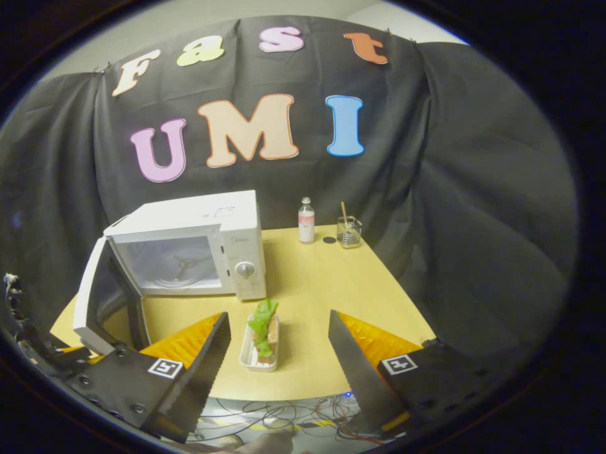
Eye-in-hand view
how far the surface at 372,112 from the surface at 273,195
A: 116.6 centimeters
B: 59.8 centimeters
Answer: B
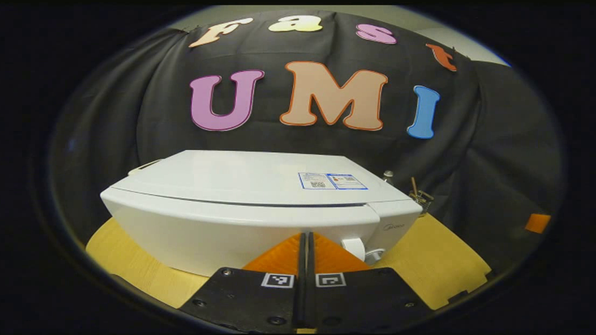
how far the surface at 342,115 from the surface at 443,205
A: 102.0 centimeters
B: 72.4 centimeters
Answer: B
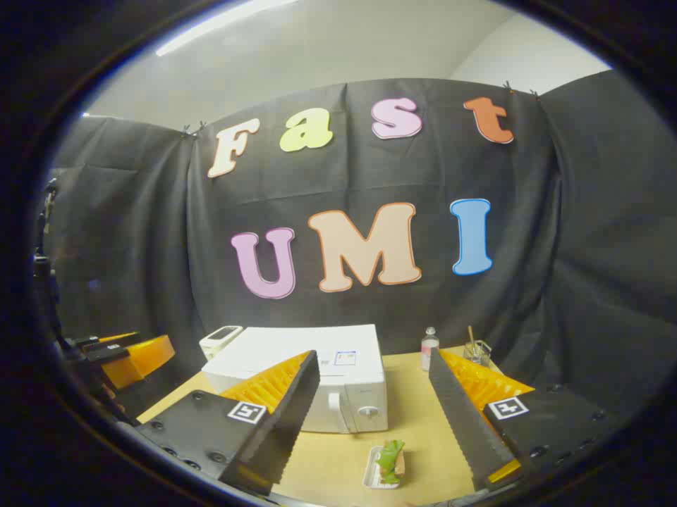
how far the surface at 346,292 from the surface at 330,159
A: 53.3 centimeters
B: 29.8 centimeters
Answer: A
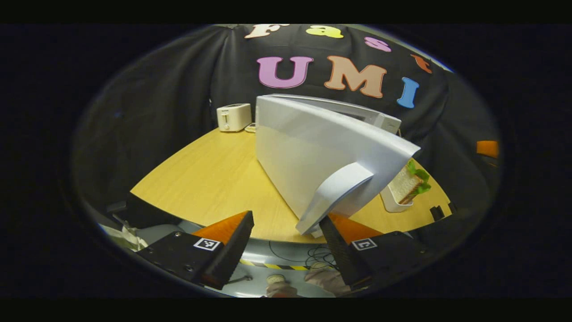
how far the surface at 283,139 from the surface at 366,215
A: 28.8 centimeters
B: 62.8 centimeters
Answer: A
